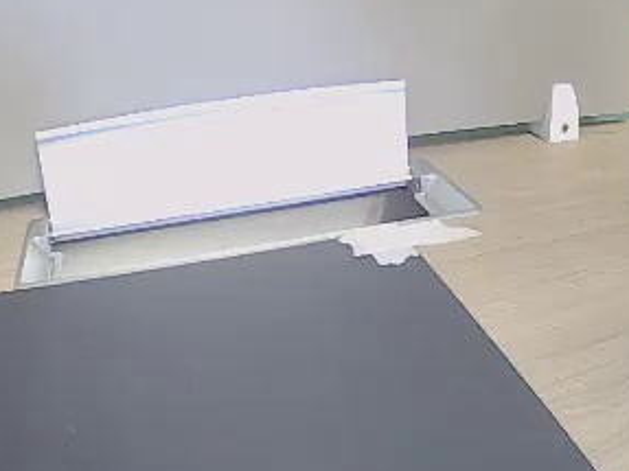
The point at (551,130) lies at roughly 59 centimeters from the camera.
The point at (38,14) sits 41 centimeters from the camera.
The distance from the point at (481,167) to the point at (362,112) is 12 centimeters.
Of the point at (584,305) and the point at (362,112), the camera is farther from the point at (362,112).
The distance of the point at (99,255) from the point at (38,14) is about 20 centimeters.
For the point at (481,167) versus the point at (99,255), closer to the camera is the point at (99,255).
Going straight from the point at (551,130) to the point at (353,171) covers 22 centimeters.
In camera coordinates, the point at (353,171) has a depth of 54 centimeters.
